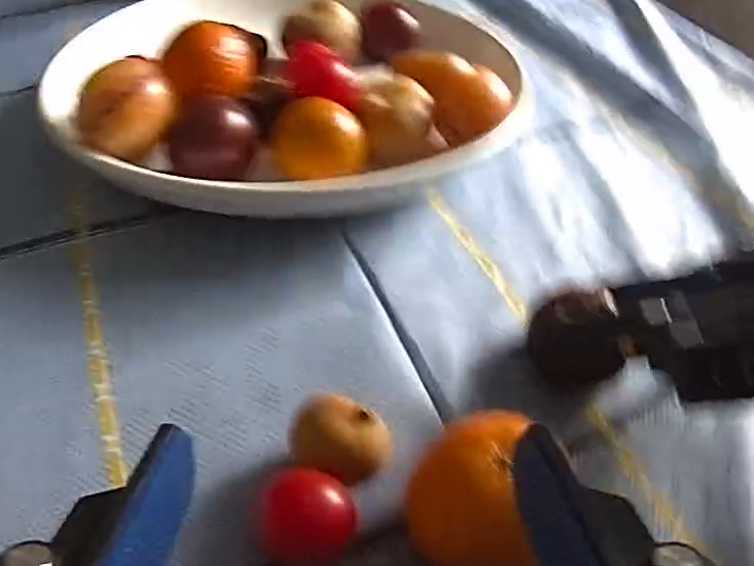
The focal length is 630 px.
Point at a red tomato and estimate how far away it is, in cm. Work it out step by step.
Location: (306, 513)
Endpoints: (260, 518), (357, 518)
Size in the image = 357 - 260 = 97 px
Physical size ≈ 2.5 cm
Depth = focal length × physical size / size in the image = 630 × 2.5 / 97 = 16.2 cm
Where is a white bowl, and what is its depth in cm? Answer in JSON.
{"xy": [142, 30], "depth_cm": 35.5}
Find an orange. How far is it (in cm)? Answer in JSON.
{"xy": [464, 527], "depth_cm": 14.8}
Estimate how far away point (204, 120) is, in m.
0.247
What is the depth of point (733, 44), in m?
1.312
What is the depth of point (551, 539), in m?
0.093
